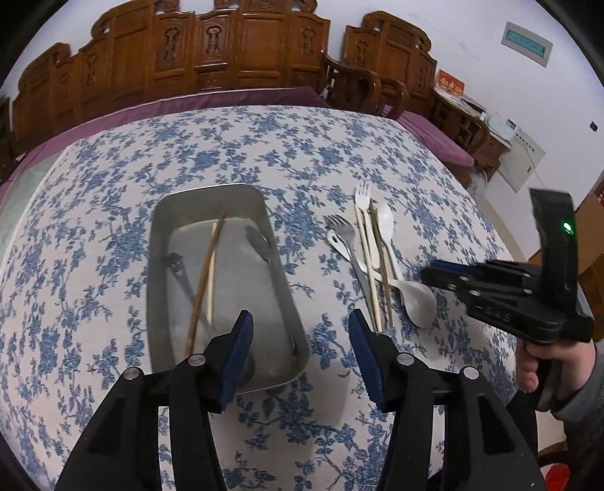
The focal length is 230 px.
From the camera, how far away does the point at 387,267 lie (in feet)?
0.943

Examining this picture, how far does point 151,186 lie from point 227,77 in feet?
3.193

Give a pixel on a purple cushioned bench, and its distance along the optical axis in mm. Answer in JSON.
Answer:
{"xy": [434, 136], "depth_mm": 938}

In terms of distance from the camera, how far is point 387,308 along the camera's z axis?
0.826 feet

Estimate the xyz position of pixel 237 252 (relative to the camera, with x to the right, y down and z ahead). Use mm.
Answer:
(-74, -6, 260)

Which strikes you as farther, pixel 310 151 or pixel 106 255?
pixel 310 151

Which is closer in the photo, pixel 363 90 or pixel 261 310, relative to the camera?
pixel 261 310

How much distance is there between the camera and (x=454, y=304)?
0.272 m

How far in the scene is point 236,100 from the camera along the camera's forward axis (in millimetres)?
803

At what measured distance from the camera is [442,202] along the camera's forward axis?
0.408 metres

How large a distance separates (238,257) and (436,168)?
21.42 inches

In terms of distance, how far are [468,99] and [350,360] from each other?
2056mm

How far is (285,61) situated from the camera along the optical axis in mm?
882

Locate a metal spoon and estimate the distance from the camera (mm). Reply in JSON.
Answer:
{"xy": [261, 244], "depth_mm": 272}

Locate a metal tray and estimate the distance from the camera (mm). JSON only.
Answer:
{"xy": [166, 212], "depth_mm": 230}

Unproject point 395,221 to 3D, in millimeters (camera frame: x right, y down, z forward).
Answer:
(147, -55, 341)

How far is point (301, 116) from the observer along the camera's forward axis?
514mm

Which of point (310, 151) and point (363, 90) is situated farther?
point (363, 90)

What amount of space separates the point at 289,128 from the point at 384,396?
1.707 ft

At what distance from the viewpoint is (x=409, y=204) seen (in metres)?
0.376
